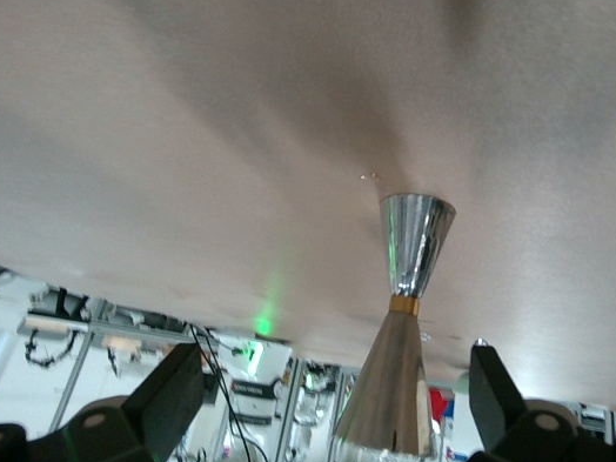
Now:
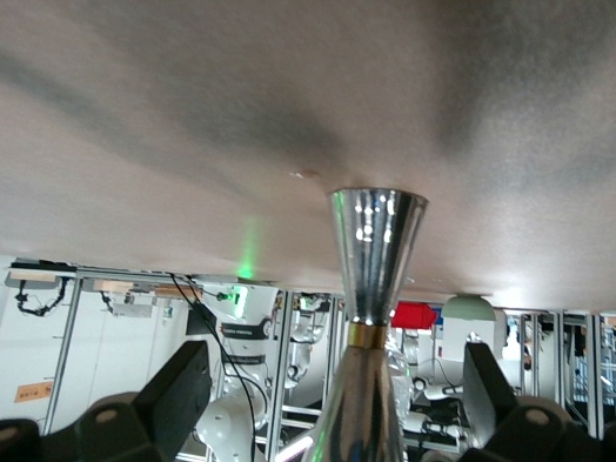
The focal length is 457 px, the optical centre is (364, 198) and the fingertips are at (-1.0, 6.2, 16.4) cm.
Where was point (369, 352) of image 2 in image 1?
[407, 317]
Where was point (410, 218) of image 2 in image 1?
[443, 220]
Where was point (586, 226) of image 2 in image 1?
[589, 243]
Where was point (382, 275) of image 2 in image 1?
[419, 259]
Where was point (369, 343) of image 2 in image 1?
[407, 310]
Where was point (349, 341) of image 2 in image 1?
[391, 307]
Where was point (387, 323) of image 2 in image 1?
[420, 298]
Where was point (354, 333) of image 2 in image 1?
[395, 301]
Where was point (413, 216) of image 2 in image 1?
[445, 220]
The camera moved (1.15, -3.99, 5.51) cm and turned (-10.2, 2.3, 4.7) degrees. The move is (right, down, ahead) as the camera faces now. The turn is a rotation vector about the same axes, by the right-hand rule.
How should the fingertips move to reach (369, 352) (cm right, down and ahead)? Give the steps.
In image 1: (407, 317)
Lens distortion: small
Without the rotation = (407, 317) rotated by (10.2, -2.3, -4.7) degrees = (394, 230)
Parallax in y = 230 - 352 = -122 px
Pixels from centre = 230 - 198 = 32 px
Depth = (focal length × move down - pixels from centre × move ahead) / parallax = (457 × (-3.99) - 32 × 5.51) / (-122) = (-1823.43 - 176.32) / (-122) = -1999.75 / (-122) = 16.4 cm
Right of the camera = (x - centre x) × depth / focal length = (369 - 364) × 16.4 / 457 = 0.2 cm
Down from the camera = (y - centre y) × depth / focal length = (352 - 198) × 16.4 / 457 = 5.5 cm
Offset = (right, down, depth) - fingertips = (0.2, 5.5, 16.4) - (-1.0, 6.2, 16.4) = (1.2, -0.7, 0.0) cm
Would the fingertips close on that exact spot? yes
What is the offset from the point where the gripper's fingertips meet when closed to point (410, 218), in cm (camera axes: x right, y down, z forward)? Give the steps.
In image 1: (443, 220)
Lens distortion: small
Without the rotation = (443, 220) rotated by (10.2, -2.3, -4.7) degrees = (423, 133)
Parallax in y = 133 - 218 = -85 px
Pixels from centre = 133 - 198 = -65 px
Depth = (focal length × move down - pixels from centre × move ahead) / parallax = (457 × (-3.99) - (-65) × 5.51) / (-85) = (-1823.43 - (-358.15)) / (-85) = -1465.28 / (-85) = 17.2 cm
Right of the camera = (x - centre x) × depth / focal length = (410 - 364) × 17.2 / 457 = 1.7 cm
Down from the camera = (y - centre y) × depth / focal length = (218 - 198) × 17.2 / 457 = 0.8 cm
Offset = (right, down, depth) - fingertips = (1.7, 0.8, 17.2) - (-1.0, 6.2, 16.4) = (2.7, -5.4, 0.8) cm
Would the fingertips close on that exact spot? no
